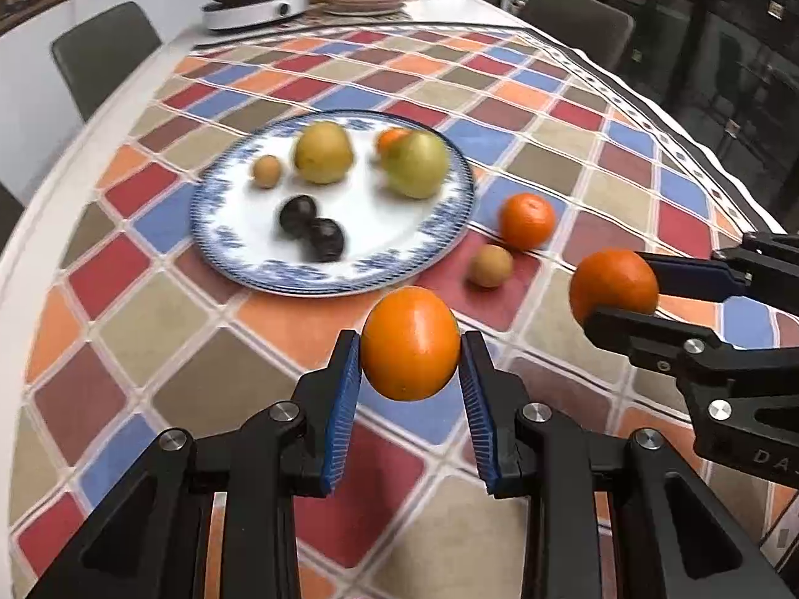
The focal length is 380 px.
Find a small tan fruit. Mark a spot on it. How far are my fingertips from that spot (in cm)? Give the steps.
Where the fingertips would meet: pixel (409, 344), depth ≈ 13.1 cm
Small tan fruit: pixel (491, 267), depth ≈ 22.1 cm
Ahead = object depth - fingertip depth = 22.1 - 13.1 = 9.0 cm
Right of the fingertips ≈ 4.8 cm
Down from the fingertips ≈ -2.2 cm
Distance = √(ahead² + right² + down²) = √(9.0² + 4.8² + (-2.2)²) = 10.4 cm
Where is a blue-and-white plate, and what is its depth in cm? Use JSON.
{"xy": [395, 236], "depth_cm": 25.6}
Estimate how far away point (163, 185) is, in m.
0.30
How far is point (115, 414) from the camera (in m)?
0.15
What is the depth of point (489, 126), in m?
0.38
